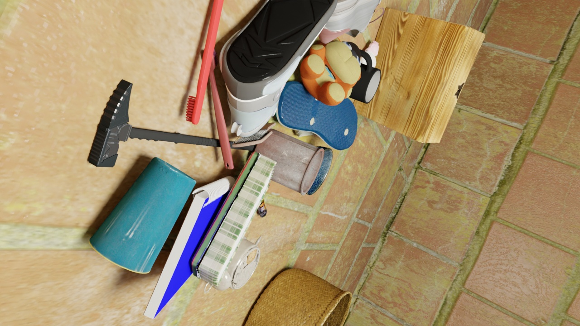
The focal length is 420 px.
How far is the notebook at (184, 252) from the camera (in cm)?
60.4
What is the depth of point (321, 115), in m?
0.823
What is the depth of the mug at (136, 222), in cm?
49.5
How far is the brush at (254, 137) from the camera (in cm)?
68.1
